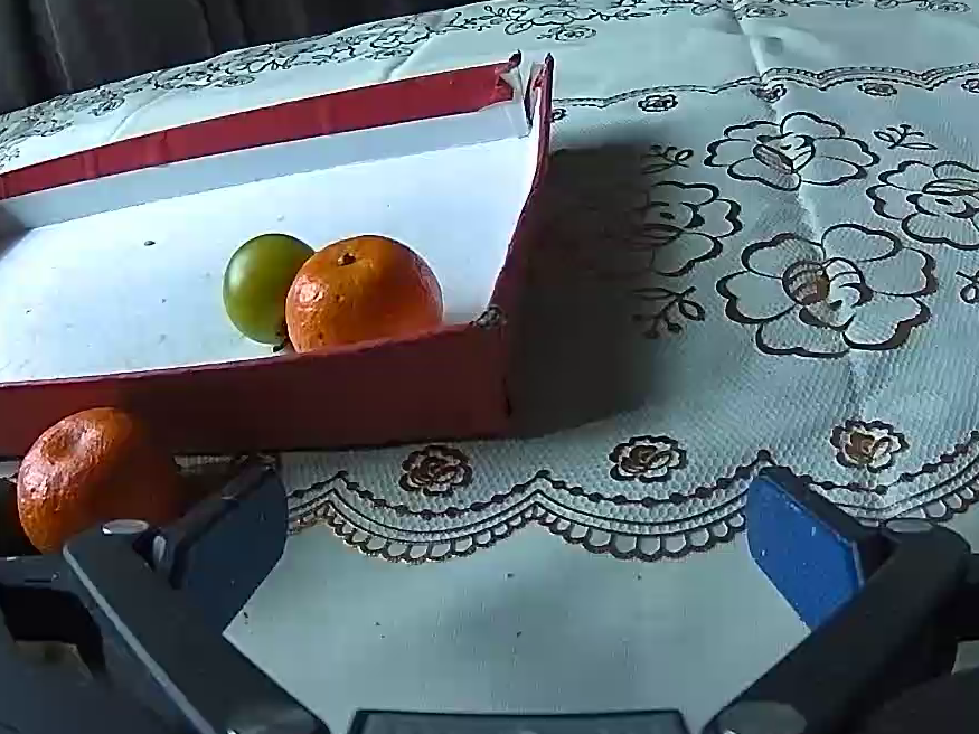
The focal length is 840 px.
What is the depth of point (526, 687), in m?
0.146
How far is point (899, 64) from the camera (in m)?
0.379
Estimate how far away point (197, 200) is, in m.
0.371
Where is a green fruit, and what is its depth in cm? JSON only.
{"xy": [255, 283], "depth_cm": 24.9}
